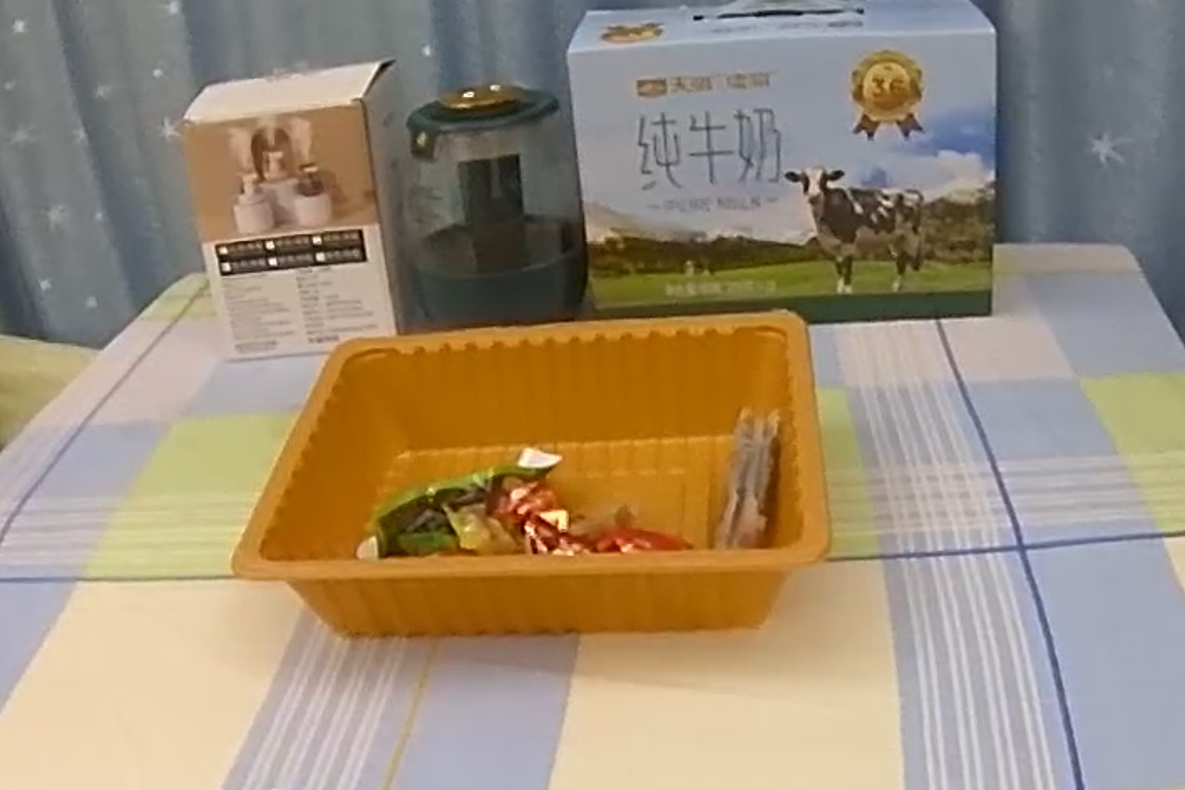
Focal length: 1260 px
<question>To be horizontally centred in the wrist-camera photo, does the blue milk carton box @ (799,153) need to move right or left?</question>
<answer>Left.</answer>
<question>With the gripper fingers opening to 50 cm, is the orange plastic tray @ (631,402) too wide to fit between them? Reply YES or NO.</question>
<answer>NO.</answer>
